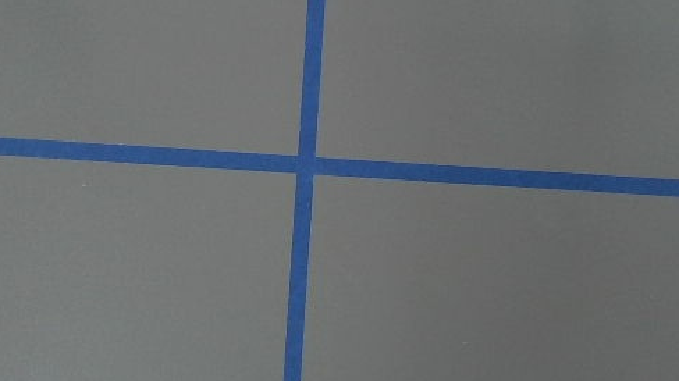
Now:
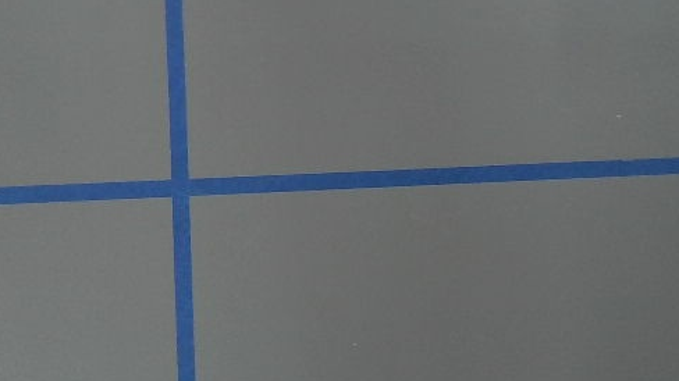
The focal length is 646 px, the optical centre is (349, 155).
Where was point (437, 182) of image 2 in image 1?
[566, 188]
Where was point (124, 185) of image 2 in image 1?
[250, 157]
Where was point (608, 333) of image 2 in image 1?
out of view
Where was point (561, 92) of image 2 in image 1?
out of view
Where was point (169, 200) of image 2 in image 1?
[292, 177]
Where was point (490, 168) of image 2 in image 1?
[622, 179]
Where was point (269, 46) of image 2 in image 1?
[411, 30]
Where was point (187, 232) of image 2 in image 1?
[308, 211]
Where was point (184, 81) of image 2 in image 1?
[321, 57]
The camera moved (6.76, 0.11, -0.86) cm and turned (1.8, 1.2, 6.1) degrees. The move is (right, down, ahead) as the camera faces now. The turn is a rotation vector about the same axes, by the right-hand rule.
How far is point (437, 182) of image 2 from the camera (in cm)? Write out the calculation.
Match in image 1: (566, 188)
Lens distortion: small
With the camera's turn undone = (566, 188) rotated by (-1.8, -1.2, -6.1) degrees = (555, 186)
Parallax in x = 555 − 437 = 118 px
Pixels from centre = 555 − 349 = 206 px
Depth = (focal length × move right − pixels from centre × move ahead) ÷ parallax = (646 × 6.76 − 206 × (-0.86)) ÷ 118 = (4366.96 − (-177.16)) ÷ 118 = 4544.12 ÷ 118 = 38.5 cm
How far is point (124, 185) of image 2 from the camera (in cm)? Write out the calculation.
Match in image 1: (250, 157)
Lens distortion: small
With the camera's turn undone = (250, 157) rotated by (-1.8, -1.2, -6.1) degrees = (238, 189)
Parallax in x = 238 − 124 = 114 px
Pixels from centre = 238 − 349 = -111 px
Depth = (focal length × move right − pixels from centre × move ahead) ÷ parallax = (646 × 6.76 − (-111) × (-0.86)) ÷ 114 = (4366.96 − 95.46) ÷ 114 = 4271.5 ÷ 114 = 37.5 cm
